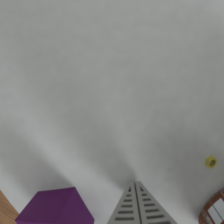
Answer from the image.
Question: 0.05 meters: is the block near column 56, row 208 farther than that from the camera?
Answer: Yes

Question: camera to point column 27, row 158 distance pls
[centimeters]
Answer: Around 12.3 centimeters

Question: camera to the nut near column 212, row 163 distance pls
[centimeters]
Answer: Around 10.5 centimeters

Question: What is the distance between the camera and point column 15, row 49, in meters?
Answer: Around 0.109 meters

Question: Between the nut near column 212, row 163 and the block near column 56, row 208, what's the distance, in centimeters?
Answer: Around 13.2 centimeters

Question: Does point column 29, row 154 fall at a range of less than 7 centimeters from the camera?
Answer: No

